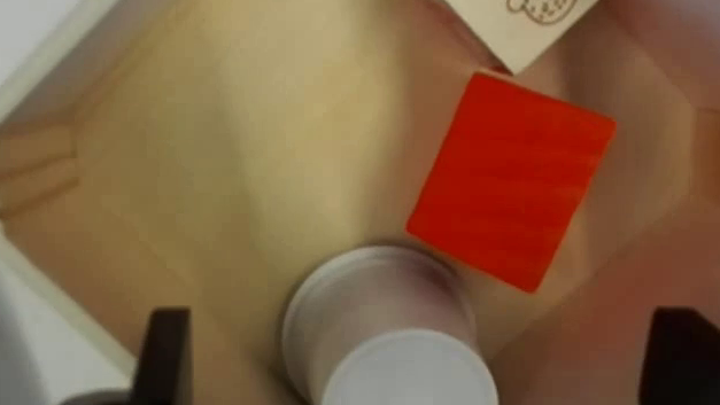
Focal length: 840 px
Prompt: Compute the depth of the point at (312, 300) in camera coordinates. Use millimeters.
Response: I'd say 210mm.

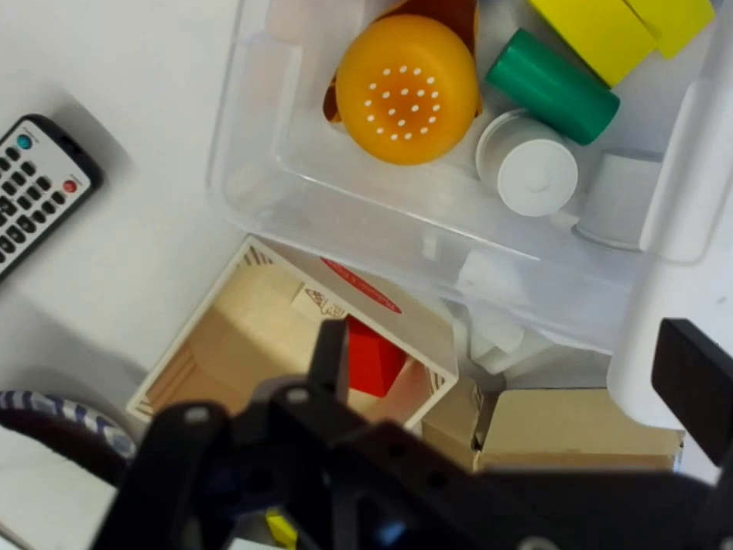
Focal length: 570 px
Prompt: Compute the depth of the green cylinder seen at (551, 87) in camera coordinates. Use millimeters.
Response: I'd say 274mm.

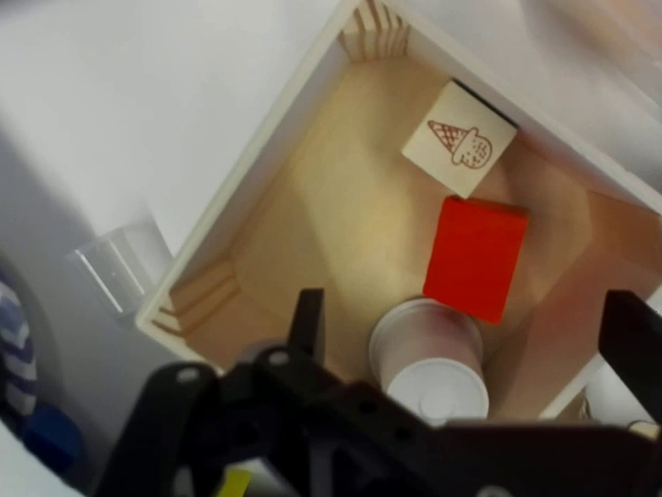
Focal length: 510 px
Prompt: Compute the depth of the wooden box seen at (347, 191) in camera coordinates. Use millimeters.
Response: I'd say 220mm.

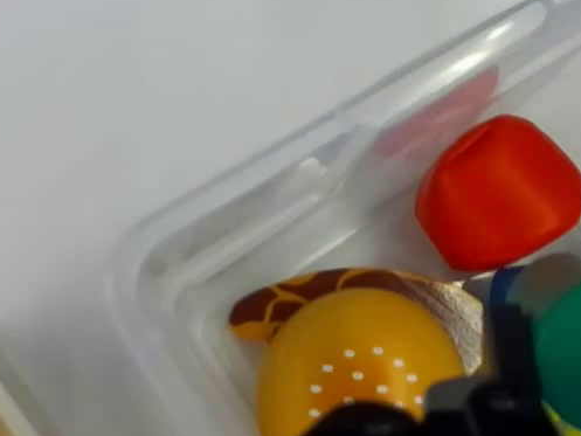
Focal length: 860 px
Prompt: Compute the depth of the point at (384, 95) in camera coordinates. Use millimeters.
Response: I'd say 207mm.

